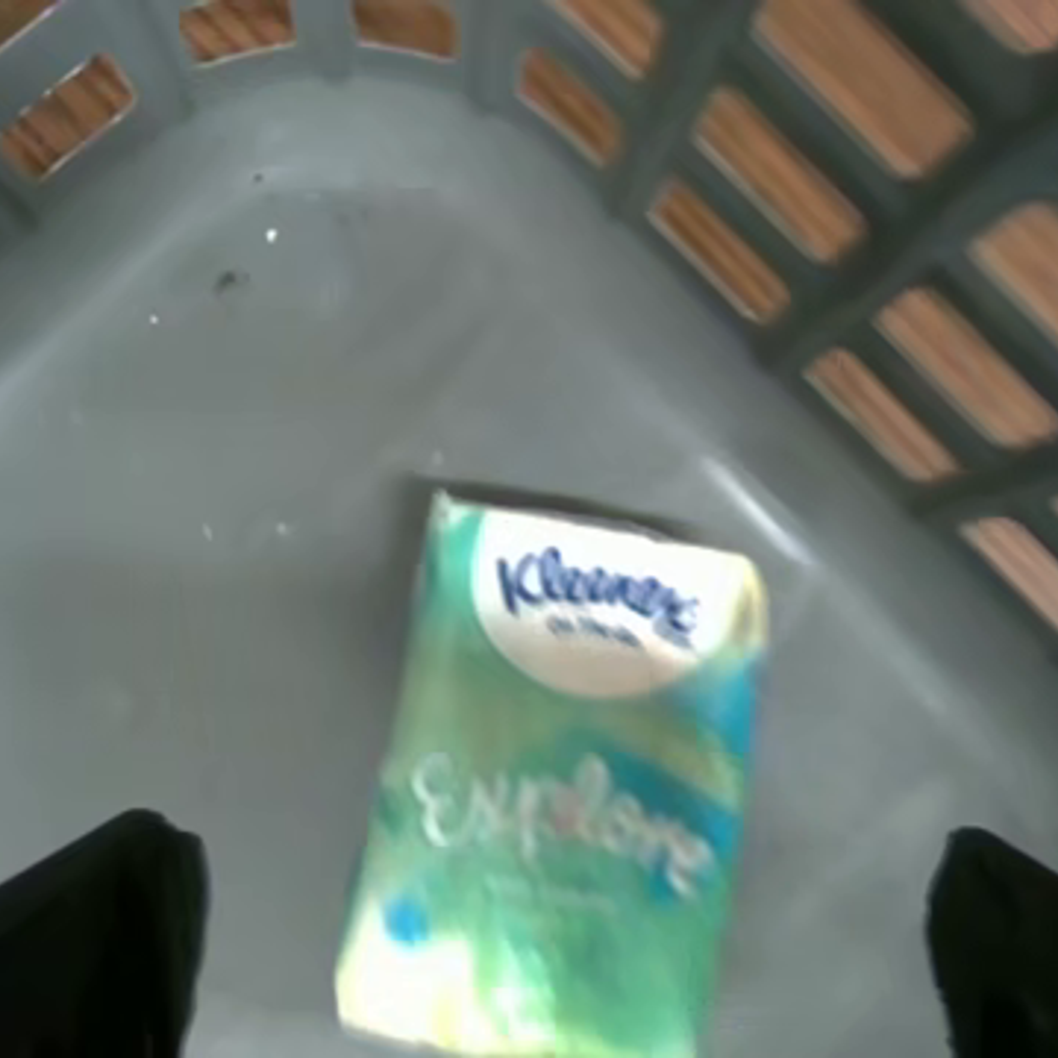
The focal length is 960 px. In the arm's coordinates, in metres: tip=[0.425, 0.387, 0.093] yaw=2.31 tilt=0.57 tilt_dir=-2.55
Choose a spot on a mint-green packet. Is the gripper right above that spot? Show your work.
Mint-green packet: pixel (533, 659)
Going straight down, the gripper lands at: (524, 797)
Gap right in the picture ~ 0.000 m
Gap up in the picture ~ 0.020 m
Picture right, in the arm's axes = (cos(yaw), sin(yaw)) = (cos(2.31), sin(2.31)) = (-0.674, 0.739)
Picture up, in the arm's axes = (-sin(yaw), cos(yaw)) = (-0.739, -0.674)
Move = gap right * picture right + gap up * picture up = 0.000 * (-0.674, 0.739) + 0.020 * (-0.739, -0.674) = (-0.015, -0.013) m
Target = tip + move = (0.425, 0.387) + (-0.015, -0.013) = (0.410, 0.374) m
Distance to move = sqrt((-0.015)**2 + (-0.013)**2) = 0.01985 m
Lined up (within 0.02 m)? 0.01985 < 0.02, so yes
